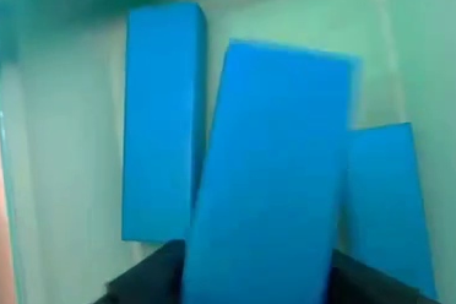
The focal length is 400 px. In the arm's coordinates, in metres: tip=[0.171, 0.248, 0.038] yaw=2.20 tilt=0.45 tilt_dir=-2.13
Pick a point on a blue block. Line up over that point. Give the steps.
Blue block: at (271, 183)
Where the gripper would land: (249, 266)
Gap right in the image ≈ 0.008 m
Gap up in the image ≈ 0.019 m
Image right, in the arm's axes = (cos(yaw), sin(yaw)) = (cos(2.20), sin(2.20)) = (-0.589, 0.808)
Image up, in the arm's axes = (-sin(yaw), cos(yaw)) = (-0.808, -0.589)
Move = gap right × image right + gap up × image up = 0.008 × (-0.589, 0.808) + 0.019 × (-0.808, -0.589) = (-0.020, -0.005) m
Goal = tip + move = (0.171, 0.248) + (-0.020, -0.005) = (0.151, 0.243) m
Distance to move = √((-0.020)² + (-0.005)²) = 0.021 m
Lined up to begin with (within 0.02 m)? 0.021 ≥ 0.02, so no
